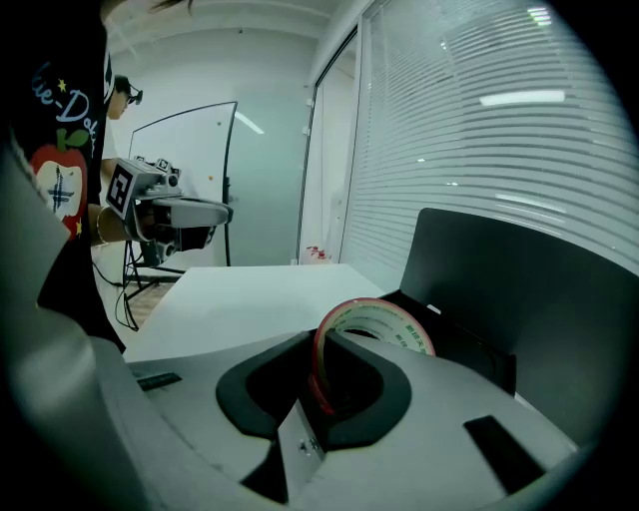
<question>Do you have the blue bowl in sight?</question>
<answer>No</answer>
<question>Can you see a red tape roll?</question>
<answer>Yes</answer>
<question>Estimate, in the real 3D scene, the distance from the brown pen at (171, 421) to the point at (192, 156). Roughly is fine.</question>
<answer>I can't tell, because I don't see any brown pen.</answer>
